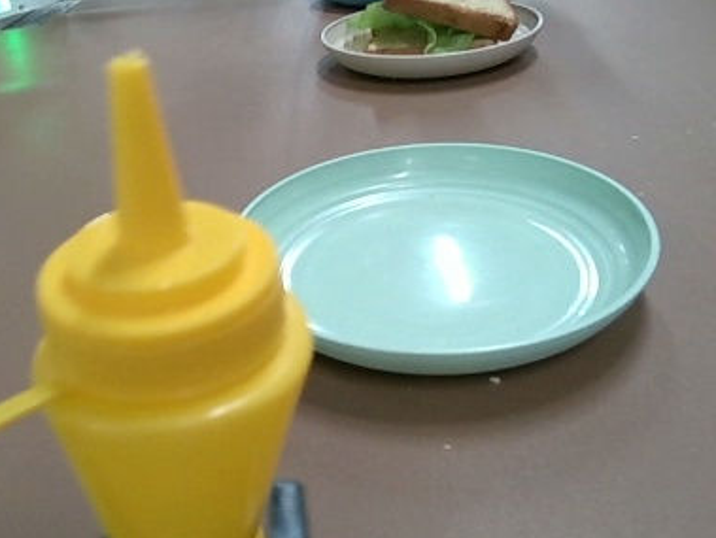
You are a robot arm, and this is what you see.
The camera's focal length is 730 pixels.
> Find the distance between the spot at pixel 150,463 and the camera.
91 millimeters
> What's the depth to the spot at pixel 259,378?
91 millimeters
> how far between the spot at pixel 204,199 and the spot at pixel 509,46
298 millimeters
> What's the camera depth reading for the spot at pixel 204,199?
460 millimeters
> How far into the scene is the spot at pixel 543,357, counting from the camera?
291 millimeters
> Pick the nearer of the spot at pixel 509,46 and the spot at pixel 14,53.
The spot at pixel 509,46
